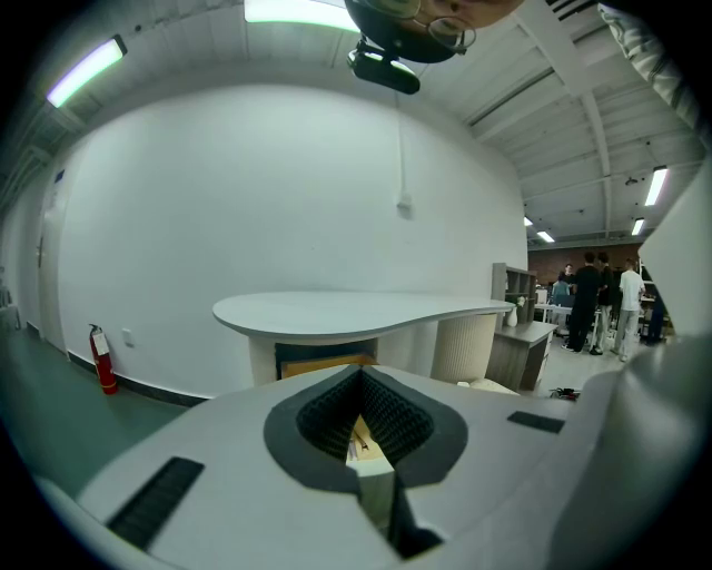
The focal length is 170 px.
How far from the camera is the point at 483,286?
47.97 inches

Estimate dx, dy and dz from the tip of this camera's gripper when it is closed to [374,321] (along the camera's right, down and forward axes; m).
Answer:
(0.023, 0.014, 0.187)

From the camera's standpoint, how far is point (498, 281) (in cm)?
117.0

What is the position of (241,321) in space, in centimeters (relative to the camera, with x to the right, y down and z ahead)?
(-18.4, 5.9, 23.4)

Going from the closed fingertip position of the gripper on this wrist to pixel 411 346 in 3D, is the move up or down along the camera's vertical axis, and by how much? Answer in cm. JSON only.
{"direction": "down", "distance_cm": 32.4}

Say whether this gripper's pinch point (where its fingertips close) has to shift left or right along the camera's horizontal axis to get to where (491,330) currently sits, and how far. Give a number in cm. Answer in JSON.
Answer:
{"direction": "right", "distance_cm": 56.5}

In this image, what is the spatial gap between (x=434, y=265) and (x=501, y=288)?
72.1 centimetres

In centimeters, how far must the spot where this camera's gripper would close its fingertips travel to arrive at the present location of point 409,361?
99.1

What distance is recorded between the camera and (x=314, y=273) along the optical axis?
0.816 metres

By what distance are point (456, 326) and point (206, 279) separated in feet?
3.801

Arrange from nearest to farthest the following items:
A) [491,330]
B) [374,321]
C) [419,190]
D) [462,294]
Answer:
[374,321]
[491,330]
[419,190]
[462,294]

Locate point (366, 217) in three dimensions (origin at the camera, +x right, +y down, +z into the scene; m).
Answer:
(0.051, -0.367, 0.886)

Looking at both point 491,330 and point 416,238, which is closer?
point 491,330

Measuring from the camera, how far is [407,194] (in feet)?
3.013

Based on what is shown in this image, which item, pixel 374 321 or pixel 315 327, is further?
pixel 374 321

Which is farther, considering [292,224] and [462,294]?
[462,294]

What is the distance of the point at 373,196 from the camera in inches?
35.11

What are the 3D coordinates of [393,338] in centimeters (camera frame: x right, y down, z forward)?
(20.2, 30.9, 90.4)

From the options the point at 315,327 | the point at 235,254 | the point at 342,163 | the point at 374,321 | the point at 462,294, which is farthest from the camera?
the point at 462,294

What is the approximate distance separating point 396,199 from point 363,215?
251mm

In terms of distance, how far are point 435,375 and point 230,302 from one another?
2.811 ft

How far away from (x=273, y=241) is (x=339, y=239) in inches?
13.09

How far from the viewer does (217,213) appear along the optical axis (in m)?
0.649

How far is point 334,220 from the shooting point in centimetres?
83.4

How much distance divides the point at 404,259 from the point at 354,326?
791 millimetres

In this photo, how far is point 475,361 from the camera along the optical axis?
23.43 inches

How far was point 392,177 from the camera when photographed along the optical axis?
924 mm
